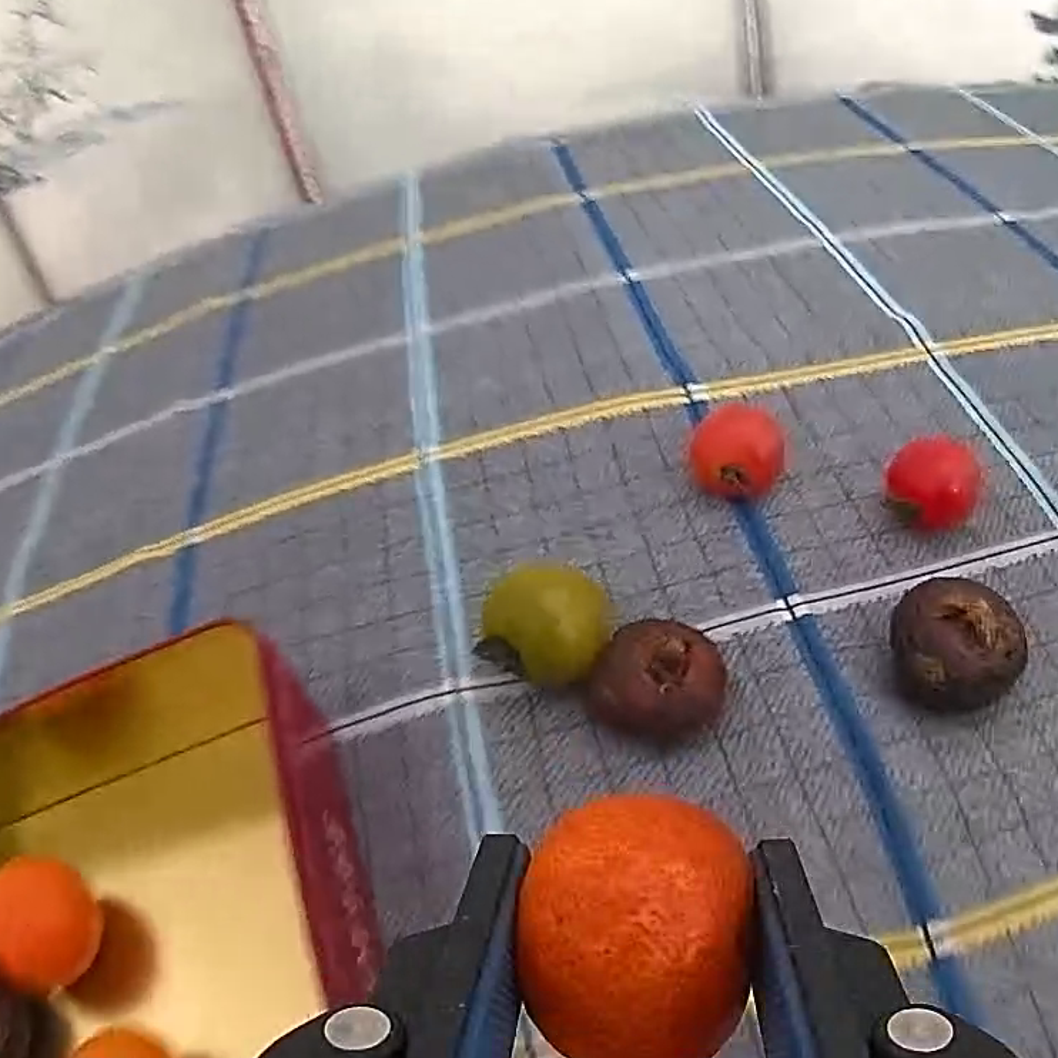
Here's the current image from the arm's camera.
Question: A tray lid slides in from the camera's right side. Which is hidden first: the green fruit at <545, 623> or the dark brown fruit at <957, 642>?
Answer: the dark brown fruit

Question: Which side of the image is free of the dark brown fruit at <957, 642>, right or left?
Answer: left

